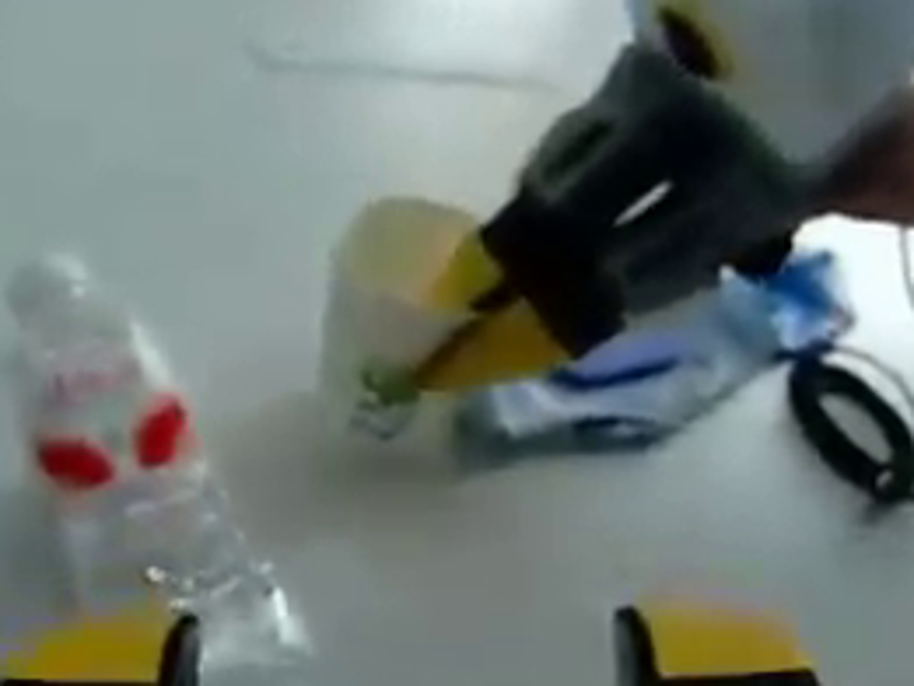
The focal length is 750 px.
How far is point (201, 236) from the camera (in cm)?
35.4
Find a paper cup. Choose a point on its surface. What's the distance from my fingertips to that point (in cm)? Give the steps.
Where the fingertips would meet: at (370, 589), depth ≈ 12.4 cm
Paper cup: at (379, 316), depth ≈ 23.6 cm
Forward = object depth - fingertip depth = 23.6 - 12.4 = 11.2 cm
Right of the fingertips ≈ 0.1 cm
Down from the fingertips ≈ -4.6 cm
Distance = √(forward² + right² + down²) = √(11.2² + 0.1² + (-4.6)²) = 12.1 cm
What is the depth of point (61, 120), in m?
0.397
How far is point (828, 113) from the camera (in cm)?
15.9
